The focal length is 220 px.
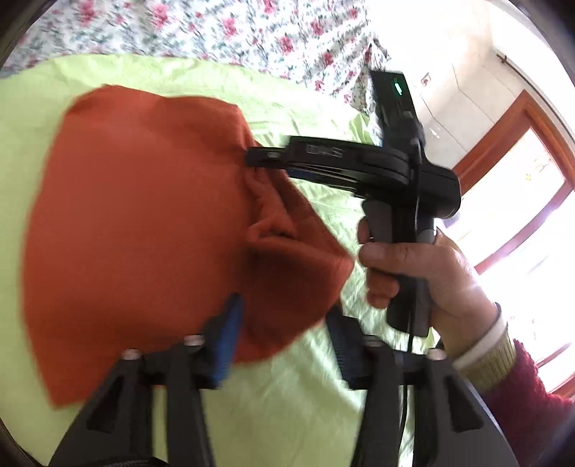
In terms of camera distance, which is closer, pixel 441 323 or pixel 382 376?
pixel 382 376

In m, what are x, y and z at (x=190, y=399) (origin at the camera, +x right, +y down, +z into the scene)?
(-0.024, 0.042, 0.044)

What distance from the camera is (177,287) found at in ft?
0.425

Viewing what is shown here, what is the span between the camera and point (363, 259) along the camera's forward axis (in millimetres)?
143

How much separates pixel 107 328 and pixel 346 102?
0.825 meters

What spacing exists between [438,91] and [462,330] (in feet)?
6.345

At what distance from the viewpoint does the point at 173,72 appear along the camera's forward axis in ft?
0.867

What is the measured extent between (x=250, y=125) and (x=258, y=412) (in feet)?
1.195

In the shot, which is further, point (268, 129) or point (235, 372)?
point (268, 129)

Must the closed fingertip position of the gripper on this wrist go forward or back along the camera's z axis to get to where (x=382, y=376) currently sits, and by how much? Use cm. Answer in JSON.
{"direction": "back", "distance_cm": 7.7}

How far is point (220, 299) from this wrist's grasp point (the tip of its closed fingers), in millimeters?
43

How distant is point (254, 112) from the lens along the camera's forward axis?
333mm

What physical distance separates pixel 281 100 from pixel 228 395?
1.619ft

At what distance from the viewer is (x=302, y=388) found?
159 millimetres

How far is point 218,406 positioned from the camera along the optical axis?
12.1 centimetres

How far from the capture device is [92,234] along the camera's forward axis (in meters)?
0.112

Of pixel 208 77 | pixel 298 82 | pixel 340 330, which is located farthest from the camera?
pixel 298 82

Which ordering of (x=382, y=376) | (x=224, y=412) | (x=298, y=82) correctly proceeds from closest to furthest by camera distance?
(x=382, y=376) → (x=224, y=412) → (x=298, y=82)

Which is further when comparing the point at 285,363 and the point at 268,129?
the point at 268,129

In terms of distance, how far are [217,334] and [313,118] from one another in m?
0.492

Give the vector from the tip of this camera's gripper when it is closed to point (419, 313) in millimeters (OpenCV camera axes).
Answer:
(99, 18, 2)

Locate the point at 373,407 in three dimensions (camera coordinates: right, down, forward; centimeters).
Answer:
(2.4, 4.4, 4.3)

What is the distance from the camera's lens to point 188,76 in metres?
0.282

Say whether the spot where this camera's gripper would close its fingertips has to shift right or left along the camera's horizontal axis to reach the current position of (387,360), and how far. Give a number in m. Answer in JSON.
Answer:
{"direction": "right", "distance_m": 0.036}

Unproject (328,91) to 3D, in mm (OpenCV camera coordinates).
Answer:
(142, -465, 565)

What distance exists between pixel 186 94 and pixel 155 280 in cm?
30.0

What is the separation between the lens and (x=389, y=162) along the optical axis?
10.5cm
